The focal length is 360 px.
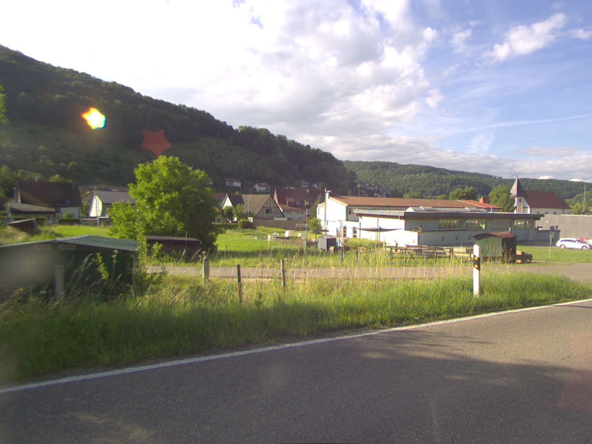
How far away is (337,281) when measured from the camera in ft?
25.9

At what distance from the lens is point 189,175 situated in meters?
35.9

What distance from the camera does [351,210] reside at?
70818 mm

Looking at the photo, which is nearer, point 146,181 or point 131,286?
point 131,286

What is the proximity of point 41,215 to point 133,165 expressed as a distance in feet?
127

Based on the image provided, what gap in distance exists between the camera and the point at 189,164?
3735 centimetres

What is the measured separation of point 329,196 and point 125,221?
163 ft

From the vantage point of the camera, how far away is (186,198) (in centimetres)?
3264

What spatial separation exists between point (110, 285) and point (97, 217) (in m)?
72.4

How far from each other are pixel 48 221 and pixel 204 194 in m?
41.8

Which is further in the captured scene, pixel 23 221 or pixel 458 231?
pixel 458 231

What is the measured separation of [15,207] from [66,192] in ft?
38.0

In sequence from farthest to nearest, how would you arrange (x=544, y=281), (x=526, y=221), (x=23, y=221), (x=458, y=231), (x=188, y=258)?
1. (x=526, y=221)
2. (x=458, y=231)
3. (x=23, y=221)
4. (x=188, y=258)
5. (x=544, y=281)

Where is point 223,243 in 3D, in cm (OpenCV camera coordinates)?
(-847, 242, 4375)

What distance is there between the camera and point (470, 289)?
743 cm

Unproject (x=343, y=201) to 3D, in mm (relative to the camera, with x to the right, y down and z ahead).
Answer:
(9245, -3902, 70604)

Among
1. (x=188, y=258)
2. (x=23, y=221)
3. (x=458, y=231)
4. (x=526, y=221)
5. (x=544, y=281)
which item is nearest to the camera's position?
(x=544, y=281)

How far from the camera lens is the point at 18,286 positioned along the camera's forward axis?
585cm

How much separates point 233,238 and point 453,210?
34.3 meters

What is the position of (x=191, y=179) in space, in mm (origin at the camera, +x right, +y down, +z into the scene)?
(-9160, -3641, 32994)

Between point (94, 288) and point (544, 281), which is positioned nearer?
point (94, 288)

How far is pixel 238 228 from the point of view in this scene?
75229 mm

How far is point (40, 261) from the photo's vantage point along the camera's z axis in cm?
662
